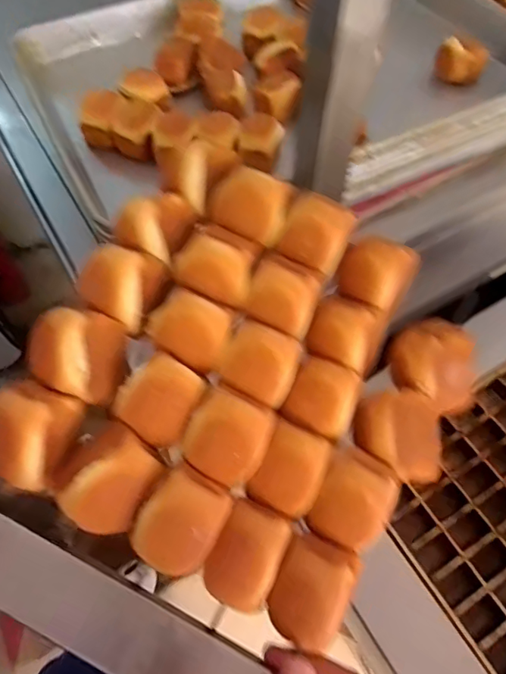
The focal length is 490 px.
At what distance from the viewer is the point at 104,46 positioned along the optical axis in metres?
0.678

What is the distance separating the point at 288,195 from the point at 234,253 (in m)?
0.057

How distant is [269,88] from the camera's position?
0.585 metres

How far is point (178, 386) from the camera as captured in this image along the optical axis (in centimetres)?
29.2

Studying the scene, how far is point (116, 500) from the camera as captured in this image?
0.905 feet

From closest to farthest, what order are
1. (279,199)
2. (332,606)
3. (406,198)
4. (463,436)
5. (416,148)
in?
(332,606), (279,199), (416,148), (406,198), (463,436)

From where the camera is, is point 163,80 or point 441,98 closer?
point 163,80

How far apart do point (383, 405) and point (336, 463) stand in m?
0.050

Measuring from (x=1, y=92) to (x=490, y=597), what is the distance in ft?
3.536

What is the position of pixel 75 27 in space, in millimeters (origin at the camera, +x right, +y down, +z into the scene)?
(-236, -411, 651)

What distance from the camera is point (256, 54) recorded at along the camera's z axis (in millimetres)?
631

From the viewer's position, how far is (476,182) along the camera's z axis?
0.647m

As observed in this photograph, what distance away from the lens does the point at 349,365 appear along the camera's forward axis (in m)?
0.315

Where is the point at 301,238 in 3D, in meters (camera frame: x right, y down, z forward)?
(0.032, -0.065, 0.326)

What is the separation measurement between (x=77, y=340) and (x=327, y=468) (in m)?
0.165

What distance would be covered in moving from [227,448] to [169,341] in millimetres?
78

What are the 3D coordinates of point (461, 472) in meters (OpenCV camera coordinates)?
(0.335, 0.217, 0.787)

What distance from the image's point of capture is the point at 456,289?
912 millimetres

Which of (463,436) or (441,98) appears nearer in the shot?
(441,98)

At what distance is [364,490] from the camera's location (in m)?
0.280

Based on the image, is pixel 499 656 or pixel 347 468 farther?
pixel 499 656

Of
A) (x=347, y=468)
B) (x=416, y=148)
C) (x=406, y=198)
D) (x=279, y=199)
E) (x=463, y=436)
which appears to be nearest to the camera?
(x=347, y=468)
